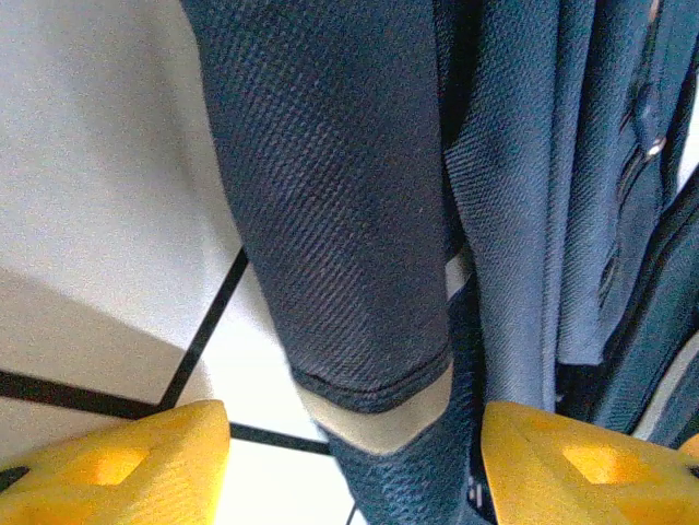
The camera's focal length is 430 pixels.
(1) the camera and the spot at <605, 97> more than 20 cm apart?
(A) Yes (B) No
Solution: (B) No
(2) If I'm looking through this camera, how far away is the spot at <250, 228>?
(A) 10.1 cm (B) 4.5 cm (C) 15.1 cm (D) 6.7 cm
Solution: (D) 6.7 cm
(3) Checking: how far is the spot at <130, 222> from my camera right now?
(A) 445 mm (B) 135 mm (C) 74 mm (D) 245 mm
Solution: (C) 74 mm
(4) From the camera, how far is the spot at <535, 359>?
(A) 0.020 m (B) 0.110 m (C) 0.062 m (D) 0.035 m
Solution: (B) 0.110 m
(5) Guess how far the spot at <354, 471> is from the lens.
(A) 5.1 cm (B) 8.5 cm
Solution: (B) 8.5 cm
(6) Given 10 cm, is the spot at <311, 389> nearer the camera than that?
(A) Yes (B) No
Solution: (A) Yes
